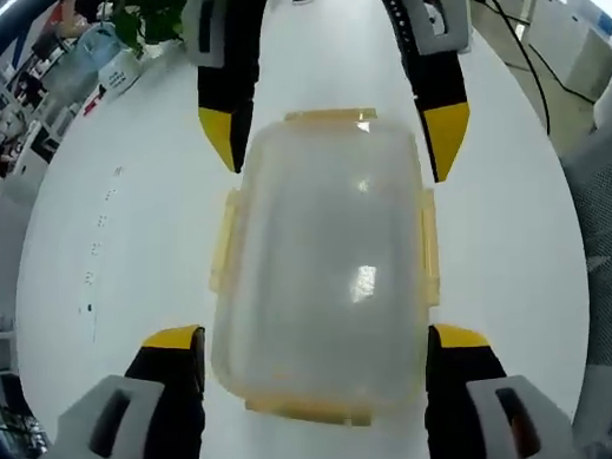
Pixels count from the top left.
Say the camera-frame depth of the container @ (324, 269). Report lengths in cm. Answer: 19.1
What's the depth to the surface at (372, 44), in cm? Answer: 28.3
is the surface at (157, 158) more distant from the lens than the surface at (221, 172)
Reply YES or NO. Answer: YES
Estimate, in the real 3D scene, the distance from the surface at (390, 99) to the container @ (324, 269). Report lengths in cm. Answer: 19.5
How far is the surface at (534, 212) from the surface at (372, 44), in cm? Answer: 31.2
